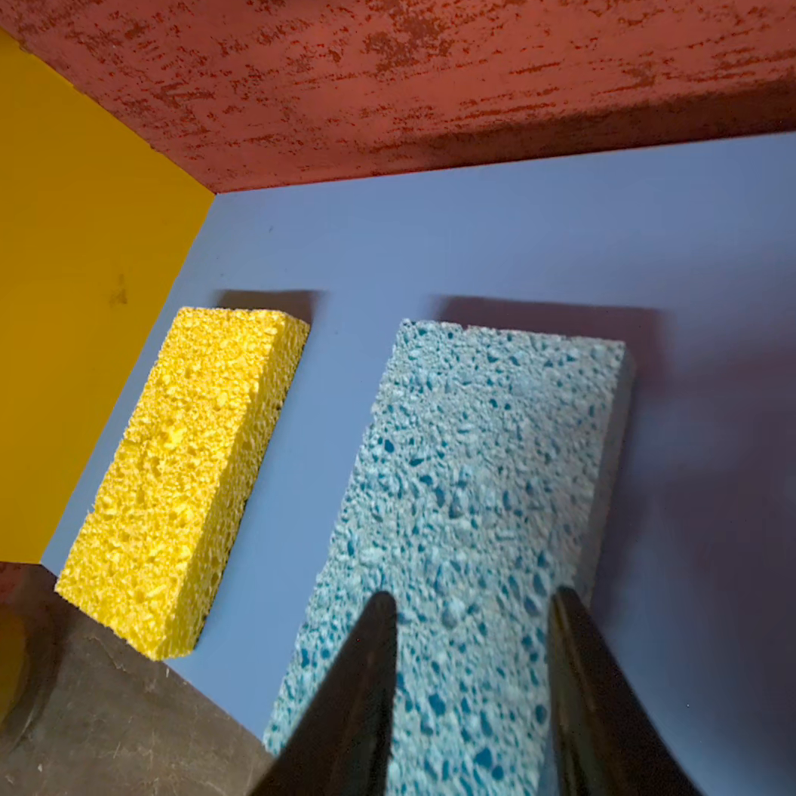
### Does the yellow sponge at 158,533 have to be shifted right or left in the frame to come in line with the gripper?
Right

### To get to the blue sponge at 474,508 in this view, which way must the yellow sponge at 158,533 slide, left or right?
Right

